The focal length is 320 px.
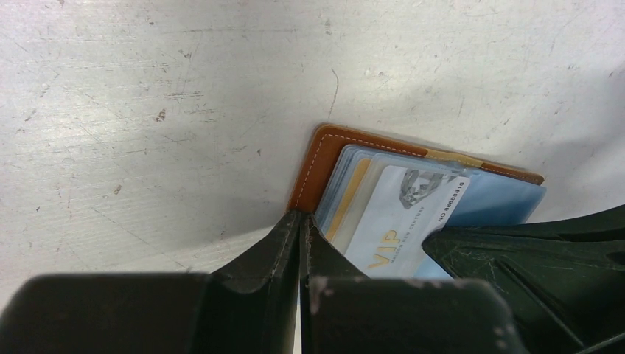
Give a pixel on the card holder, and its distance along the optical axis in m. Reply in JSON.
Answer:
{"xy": [309, 169], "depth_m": 0.141}

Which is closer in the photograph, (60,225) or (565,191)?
(60,225)

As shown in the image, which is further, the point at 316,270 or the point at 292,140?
the point at 292,140

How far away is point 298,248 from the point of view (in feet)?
0.34

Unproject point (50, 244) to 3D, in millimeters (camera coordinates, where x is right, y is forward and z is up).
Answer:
(-100, 121, -24)

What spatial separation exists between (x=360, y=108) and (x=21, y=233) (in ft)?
0.45

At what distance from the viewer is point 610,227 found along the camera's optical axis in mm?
150

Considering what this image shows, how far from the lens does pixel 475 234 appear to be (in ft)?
0.55

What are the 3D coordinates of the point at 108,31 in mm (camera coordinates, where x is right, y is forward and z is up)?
(-60, 93, 44)

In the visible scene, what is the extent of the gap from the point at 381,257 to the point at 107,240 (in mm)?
131

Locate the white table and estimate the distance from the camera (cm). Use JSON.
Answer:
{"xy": [147, 110], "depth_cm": 10.8}

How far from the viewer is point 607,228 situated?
15.0cm

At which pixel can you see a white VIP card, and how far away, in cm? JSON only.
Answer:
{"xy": [406, 214], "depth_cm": 16.4}

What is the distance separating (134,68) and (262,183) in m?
0.06

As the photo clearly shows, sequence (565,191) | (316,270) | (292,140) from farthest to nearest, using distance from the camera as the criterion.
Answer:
(565,191)
(292,140)
(316,270)

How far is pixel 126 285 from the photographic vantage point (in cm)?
3.2

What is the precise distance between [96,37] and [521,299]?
211 mm

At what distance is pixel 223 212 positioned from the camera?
0.459ft

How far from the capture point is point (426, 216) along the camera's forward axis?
6.64 inches

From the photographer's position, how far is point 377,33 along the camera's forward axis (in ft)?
0.40
